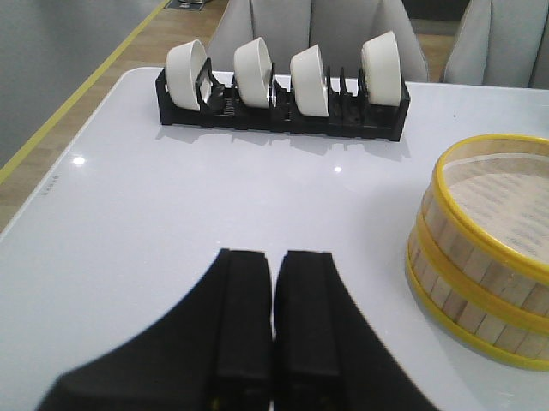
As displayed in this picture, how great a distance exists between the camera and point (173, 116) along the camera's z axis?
27.95 inches

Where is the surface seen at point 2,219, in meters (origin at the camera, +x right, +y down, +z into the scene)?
(-1.046, 0.127, 1.624)

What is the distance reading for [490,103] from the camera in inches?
32.32

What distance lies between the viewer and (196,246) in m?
0.511

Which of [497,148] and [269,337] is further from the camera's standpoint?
[497,148]

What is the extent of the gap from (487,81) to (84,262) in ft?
3.106

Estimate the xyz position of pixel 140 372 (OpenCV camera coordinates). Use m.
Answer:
(-0.021, 0.029, 0.066)

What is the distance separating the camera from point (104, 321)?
0.429 meters

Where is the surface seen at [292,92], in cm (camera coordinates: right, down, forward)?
(3.0, -15.9, 71.6)

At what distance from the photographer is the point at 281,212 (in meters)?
0.562

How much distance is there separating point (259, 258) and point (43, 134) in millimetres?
2304

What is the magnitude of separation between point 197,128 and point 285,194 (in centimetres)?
21.9

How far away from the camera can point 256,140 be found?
0.693m

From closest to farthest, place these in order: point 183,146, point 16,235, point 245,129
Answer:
1. point 16,235
2. point 183,146
3. point 245,129

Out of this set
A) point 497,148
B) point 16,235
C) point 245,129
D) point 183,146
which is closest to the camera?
point 497,148

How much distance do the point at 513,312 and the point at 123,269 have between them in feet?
1.298

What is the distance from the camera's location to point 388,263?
501 millimetres

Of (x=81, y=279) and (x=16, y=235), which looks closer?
(x=81, y=279)

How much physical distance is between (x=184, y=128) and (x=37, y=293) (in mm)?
352

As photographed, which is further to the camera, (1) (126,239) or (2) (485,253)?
(1) (126,239)

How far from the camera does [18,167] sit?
187.5cm

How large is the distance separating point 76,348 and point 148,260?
11.7 centimetres

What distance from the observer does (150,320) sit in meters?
0.431
